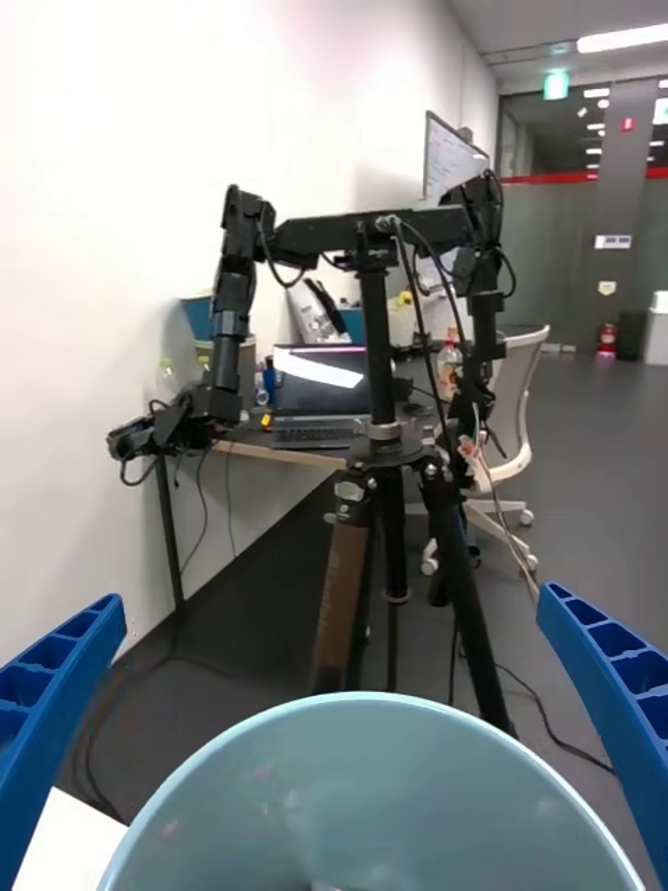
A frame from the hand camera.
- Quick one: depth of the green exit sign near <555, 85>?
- 5.3 metres
